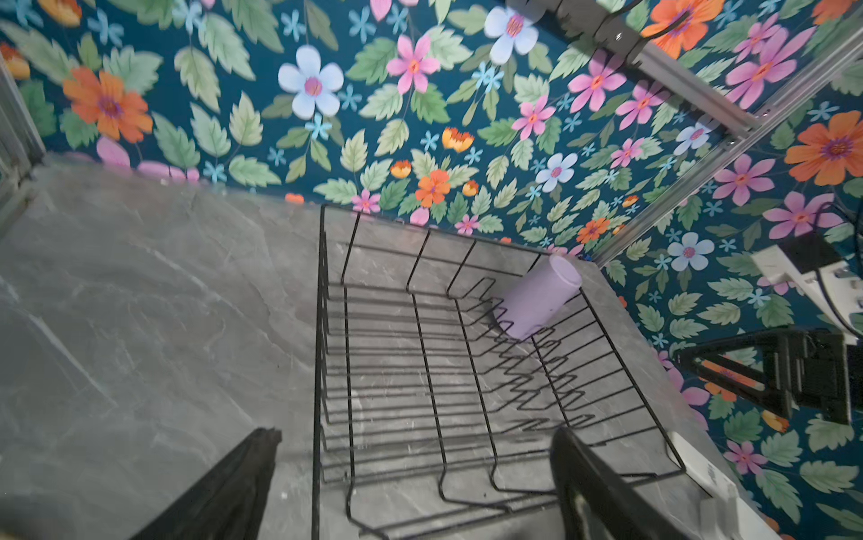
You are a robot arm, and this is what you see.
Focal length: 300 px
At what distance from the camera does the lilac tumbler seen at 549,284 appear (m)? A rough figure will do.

about 0.45 meters

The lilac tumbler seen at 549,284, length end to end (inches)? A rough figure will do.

about 6 inches

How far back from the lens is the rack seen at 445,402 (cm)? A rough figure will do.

about 42 centimeters

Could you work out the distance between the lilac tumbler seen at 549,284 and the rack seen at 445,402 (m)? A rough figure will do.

about 0.22 meters

